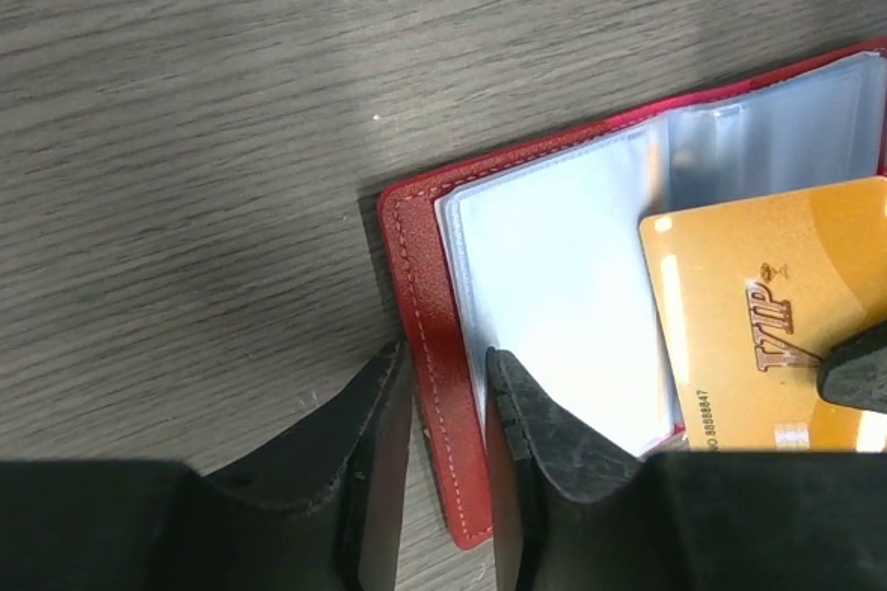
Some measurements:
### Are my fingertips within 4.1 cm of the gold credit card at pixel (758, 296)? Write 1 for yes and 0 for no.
0

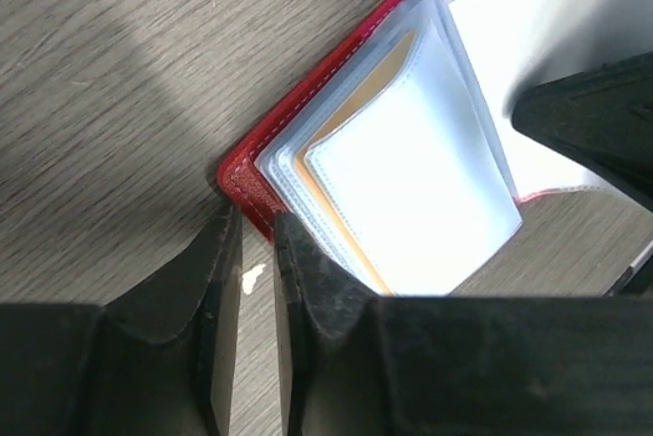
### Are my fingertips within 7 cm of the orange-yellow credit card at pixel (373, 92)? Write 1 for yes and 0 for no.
1

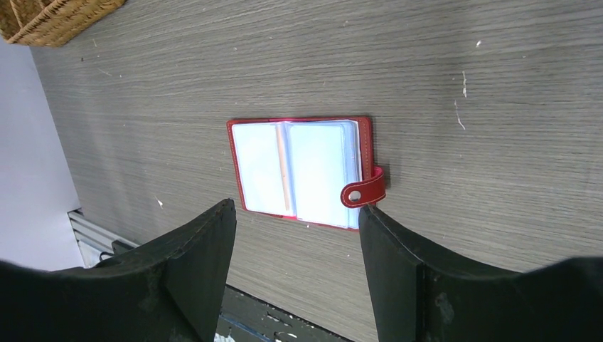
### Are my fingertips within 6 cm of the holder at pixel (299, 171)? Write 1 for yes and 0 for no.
0

